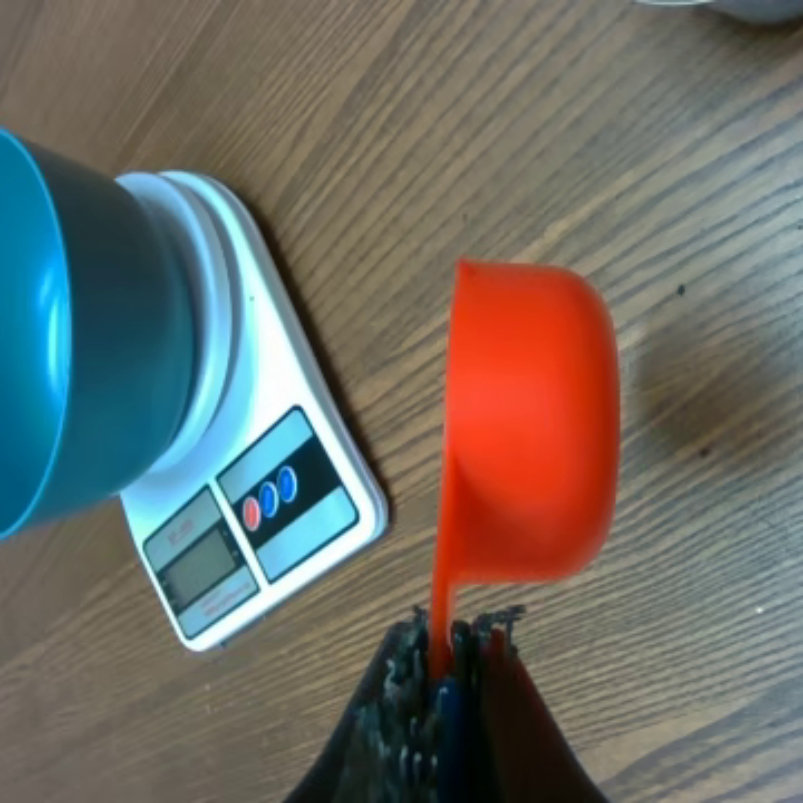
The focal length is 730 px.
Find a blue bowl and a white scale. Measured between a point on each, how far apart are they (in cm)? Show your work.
Blue bowl: at (43, 293), depth ~ 36.5 cm
White scale: at (257, 502), depth ~ 31.7 cm
Gap across the image ~ 15.8 cm
Depth gap = 36.5 - 31.7 = 4.8 cm
Straight-line distance = sqrt(gap across the image**2 + depth gap**2) = sqrt(15.8**2 + 4.8**2) = 16.5 cm
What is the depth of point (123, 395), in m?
0.27
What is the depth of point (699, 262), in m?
0.23
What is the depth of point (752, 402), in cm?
21.6
